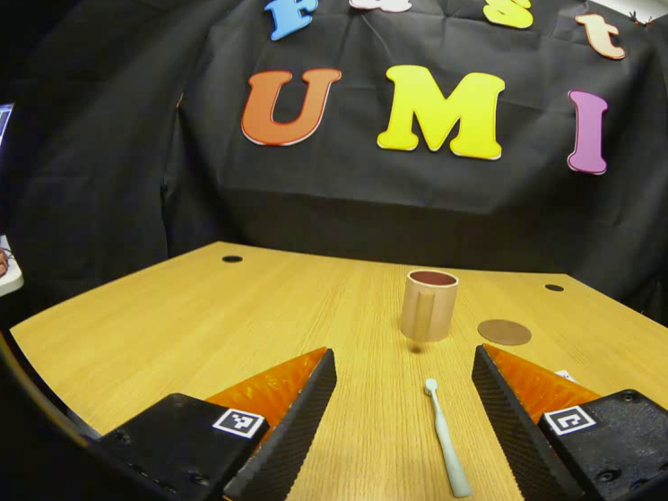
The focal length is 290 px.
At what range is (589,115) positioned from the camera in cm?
47.4

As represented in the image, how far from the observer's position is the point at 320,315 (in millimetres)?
445

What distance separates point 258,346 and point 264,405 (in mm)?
268

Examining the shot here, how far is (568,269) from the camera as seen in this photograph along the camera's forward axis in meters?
0.62

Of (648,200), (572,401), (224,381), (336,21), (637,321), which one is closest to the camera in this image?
(572,401)

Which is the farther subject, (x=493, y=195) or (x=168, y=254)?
(x=168, y=254)

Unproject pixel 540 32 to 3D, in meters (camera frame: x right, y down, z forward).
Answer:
(0.613, -0.838, 0.489)

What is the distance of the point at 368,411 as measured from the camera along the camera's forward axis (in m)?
0.24

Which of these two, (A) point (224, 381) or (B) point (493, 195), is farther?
(B) point (493, 195)

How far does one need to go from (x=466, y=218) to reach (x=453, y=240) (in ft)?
0.25

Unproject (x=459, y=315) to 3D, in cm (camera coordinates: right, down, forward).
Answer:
(21.0, 13.0, 44.8)

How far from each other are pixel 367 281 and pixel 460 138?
47.1cm

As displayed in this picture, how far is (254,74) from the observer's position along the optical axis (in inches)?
28.98

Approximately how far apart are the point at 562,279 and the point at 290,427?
83.0cm

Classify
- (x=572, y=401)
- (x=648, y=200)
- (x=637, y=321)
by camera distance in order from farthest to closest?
(x=648, y=200) > (x=637, y=321) > (x=572, y=401)

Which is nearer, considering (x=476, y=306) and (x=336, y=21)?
(x=476, y=306)

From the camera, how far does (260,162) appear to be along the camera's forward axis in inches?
29.90

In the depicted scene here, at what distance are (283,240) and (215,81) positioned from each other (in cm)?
62.1

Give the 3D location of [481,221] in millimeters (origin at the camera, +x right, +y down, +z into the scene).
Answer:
(369, -81, 648)

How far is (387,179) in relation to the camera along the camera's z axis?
0.69 meters

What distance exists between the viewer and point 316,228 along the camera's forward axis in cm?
75.9

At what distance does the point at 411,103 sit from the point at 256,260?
1.988 ft

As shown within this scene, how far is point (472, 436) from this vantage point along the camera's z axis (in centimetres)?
18.7
